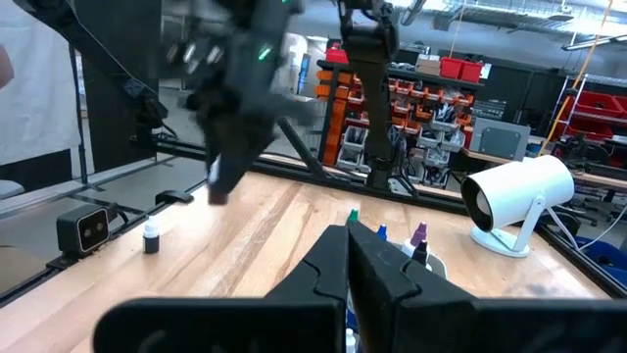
Q1. Depth of the spot at (552, 158) from the viewer?
A. 1.207 m
B. 0.558 m
A1. B

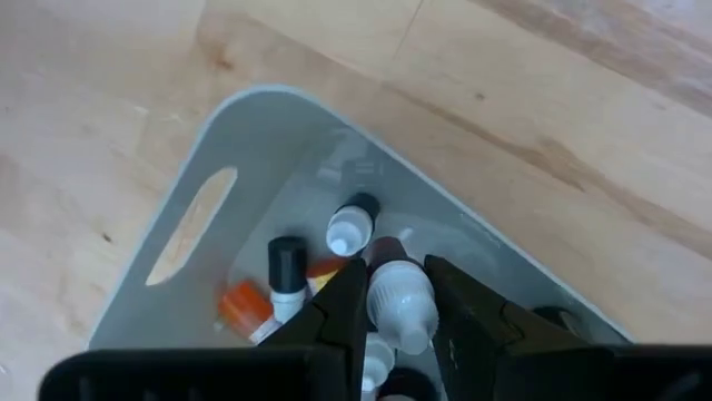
Q2. Depth of the spot at (358, 272) from the viewer?
A. 0.092 m
B. 0.172 m
C. 0.321 m
D. 0.599 m
A2. A

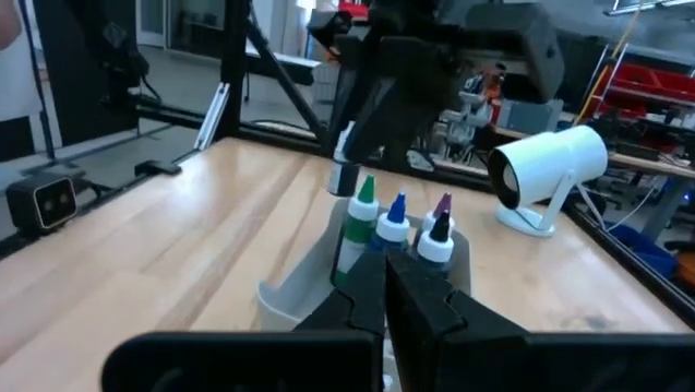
Q3. Depth of the spot at (579, 145) from the viewer?
A. 0.345 m
B. 0.845 m
C. 0.540 m
A3. C

